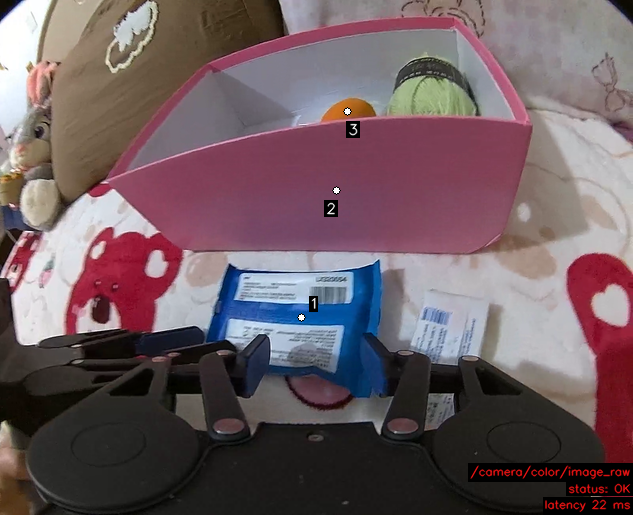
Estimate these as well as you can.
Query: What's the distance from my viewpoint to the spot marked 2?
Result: 16.2 cm
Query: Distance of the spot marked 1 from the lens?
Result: 18.9 cm
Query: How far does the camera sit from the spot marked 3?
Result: 21.0 cm
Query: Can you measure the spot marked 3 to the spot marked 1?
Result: 16.4 cm
